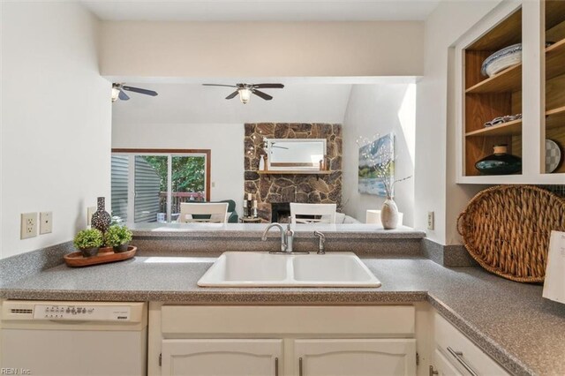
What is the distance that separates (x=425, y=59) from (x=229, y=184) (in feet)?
16.7

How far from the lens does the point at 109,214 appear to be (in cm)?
178

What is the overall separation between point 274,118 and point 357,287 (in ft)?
18.1

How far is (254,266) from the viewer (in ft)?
5.70

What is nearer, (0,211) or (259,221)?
(0,211)

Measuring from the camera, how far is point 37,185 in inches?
53.6

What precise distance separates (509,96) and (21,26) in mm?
2177

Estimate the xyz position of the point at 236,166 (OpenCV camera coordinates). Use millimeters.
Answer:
(-973, -454, 6473)

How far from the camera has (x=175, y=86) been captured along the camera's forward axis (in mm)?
5754

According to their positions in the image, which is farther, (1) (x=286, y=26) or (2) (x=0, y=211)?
(1) (x=286, y=26)

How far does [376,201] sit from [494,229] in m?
2.62

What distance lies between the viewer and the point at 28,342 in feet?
3.84

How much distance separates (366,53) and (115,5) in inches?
55.8

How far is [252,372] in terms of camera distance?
1171 mm

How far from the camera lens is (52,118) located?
1443mm

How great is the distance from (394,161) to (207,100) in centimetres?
406

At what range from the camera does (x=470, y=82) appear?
1.47 meters

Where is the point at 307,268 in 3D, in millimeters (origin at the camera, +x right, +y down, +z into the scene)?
(141, 453, 1730)

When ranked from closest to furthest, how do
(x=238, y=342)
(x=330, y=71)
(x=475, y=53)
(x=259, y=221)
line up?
(x=238, y=342) < (x=475, y=53) < (x=330, y=71) < (x=259, y=221)

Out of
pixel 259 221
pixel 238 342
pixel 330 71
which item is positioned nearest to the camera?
pixel 238 342

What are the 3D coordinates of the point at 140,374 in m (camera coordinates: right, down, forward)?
(-0.54, 0.71, 1.18)

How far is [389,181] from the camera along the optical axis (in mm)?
3320
